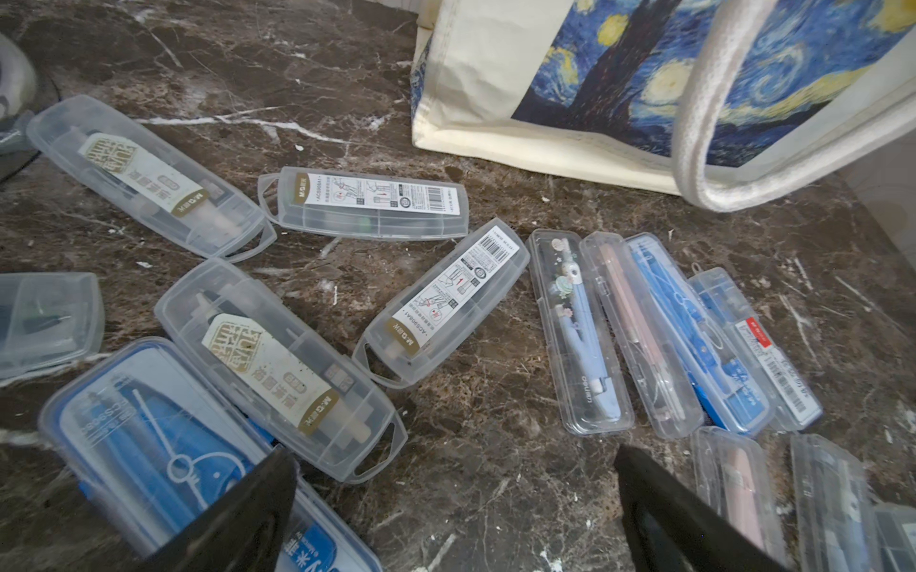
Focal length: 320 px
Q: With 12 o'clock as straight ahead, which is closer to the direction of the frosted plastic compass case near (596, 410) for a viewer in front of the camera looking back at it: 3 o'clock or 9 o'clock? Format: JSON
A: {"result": "9 o'clock"}
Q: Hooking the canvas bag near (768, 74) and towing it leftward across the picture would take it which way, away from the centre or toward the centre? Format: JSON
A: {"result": "toward the centre"}
